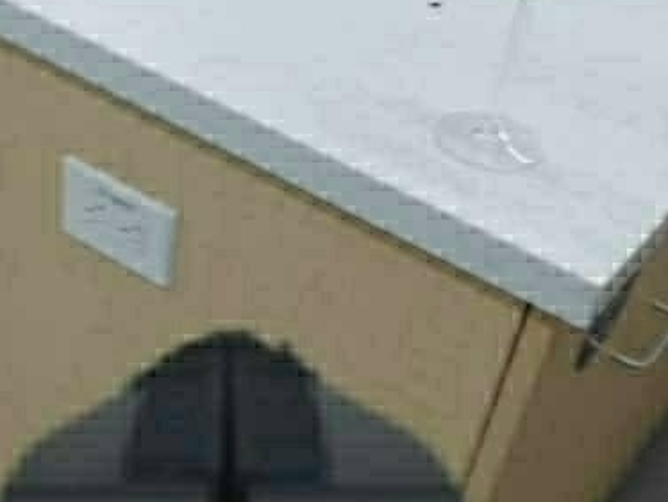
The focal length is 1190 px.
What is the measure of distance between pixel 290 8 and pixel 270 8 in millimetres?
15

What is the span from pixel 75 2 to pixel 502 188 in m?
0.352

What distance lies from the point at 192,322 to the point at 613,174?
33.5 centimetres

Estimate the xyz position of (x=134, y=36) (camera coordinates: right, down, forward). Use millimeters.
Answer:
(-140, -151, 836)

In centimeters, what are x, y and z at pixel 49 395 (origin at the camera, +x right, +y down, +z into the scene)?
(-26.3, 13.3, 107.5)

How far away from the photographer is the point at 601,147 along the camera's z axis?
31.30 inches

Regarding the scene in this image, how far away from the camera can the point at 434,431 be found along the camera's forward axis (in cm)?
81.0

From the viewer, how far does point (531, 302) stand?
0.731m

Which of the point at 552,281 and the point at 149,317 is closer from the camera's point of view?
the point at 552,281

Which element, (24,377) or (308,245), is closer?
(308,245)

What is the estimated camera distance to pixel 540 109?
82.7 centimetres

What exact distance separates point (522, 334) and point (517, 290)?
51mm

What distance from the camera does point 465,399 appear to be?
30.81 inches

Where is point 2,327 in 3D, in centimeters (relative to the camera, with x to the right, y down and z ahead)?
(-30.6, 7.0, 107.4)

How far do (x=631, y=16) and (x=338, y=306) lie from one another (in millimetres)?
370

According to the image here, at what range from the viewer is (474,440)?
0.795 meters

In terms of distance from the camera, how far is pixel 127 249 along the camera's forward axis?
3.014ft

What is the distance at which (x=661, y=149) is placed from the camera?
2.640 ft

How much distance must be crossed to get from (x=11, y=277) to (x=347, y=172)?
1.384ft

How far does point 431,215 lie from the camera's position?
0.710 meters
